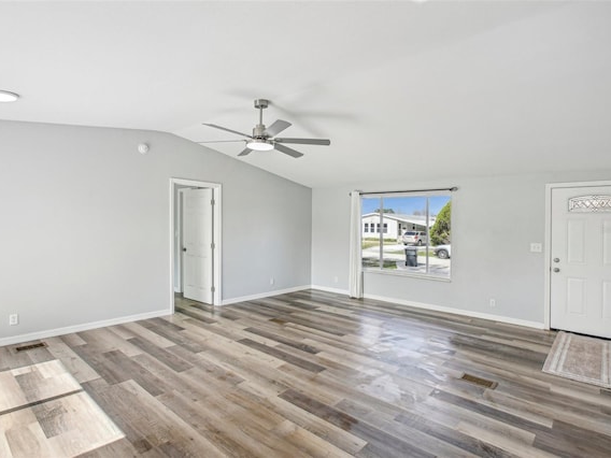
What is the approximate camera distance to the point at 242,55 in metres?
2.81

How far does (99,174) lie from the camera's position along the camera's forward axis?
16.4 ft

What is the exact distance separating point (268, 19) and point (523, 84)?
2391 mm

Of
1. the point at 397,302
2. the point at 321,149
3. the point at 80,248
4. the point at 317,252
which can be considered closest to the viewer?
the point at 80,248

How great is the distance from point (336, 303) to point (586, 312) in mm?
3677

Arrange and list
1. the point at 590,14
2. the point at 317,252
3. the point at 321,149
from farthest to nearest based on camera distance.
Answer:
the point at 317,252, the point at 321,149, the point at 590,14

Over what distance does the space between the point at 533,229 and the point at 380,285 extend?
273cm

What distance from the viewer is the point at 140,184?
17.7 feet

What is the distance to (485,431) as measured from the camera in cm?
272

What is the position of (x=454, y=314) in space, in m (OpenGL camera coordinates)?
(2.43, -1.40, -6.06)

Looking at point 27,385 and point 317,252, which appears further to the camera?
point 317,252

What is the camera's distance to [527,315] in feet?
18.0

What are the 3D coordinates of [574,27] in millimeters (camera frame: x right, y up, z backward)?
(1833, 1375, -2547)

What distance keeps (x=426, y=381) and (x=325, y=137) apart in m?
3.34

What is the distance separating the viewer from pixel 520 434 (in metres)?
2.69

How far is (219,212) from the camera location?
6460 millimetres

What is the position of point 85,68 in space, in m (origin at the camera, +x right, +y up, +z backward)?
(-1.77, 1.29, -2.89)

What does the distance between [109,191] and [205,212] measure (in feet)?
5.89

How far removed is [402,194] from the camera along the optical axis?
671 centimetres

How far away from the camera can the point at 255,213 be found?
7.06m

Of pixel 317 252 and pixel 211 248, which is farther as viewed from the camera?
pixel 317 252

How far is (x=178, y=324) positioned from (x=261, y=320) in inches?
48.6
